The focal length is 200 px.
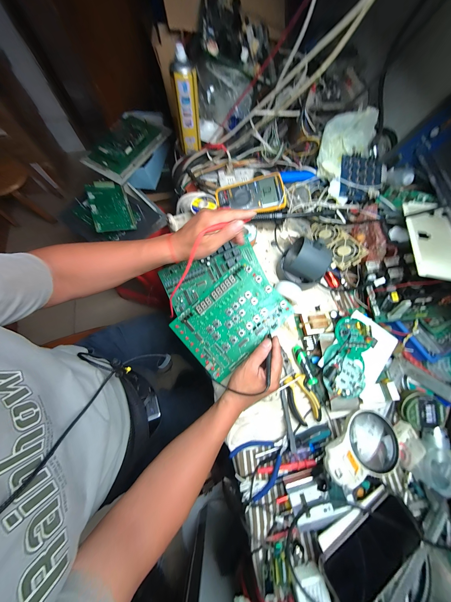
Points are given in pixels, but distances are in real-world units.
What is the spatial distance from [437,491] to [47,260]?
72.6cm

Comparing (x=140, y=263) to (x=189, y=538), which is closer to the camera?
(x=140, y=263)

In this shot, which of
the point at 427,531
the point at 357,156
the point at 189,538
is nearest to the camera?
the point at 427,531

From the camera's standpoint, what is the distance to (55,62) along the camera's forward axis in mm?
1118

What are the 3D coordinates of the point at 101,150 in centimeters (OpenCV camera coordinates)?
(-44.9, -54.6, 71.3)

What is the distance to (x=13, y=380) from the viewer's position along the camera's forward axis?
0.22 meters

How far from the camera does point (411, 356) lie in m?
0.42

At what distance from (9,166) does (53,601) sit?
5.518ft

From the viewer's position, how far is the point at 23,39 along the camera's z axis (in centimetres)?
102.5

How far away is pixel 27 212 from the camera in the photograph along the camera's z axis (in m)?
1.26

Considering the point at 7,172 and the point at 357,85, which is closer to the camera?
the point at 357,85

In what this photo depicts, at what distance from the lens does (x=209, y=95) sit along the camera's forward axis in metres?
0.57

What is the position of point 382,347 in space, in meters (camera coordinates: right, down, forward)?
(0.309, 0.093, 0.387)

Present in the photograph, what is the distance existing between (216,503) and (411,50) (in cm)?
152.0

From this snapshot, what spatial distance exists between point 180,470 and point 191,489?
1.22 inches

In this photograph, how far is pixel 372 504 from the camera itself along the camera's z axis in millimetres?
315

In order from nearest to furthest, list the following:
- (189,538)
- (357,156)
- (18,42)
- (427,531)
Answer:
1. (427,531)
2. (357,156)
3. (189,538)
4. (18,42)

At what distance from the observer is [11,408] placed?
202 millimetres

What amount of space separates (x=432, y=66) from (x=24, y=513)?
1.00m

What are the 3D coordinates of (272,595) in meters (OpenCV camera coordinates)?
(0.074, 0.470, 0.313)

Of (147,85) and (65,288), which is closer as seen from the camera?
(65,288)

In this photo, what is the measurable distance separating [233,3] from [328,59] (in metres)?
0.47

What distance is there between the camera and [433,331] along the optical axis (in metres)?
0.38
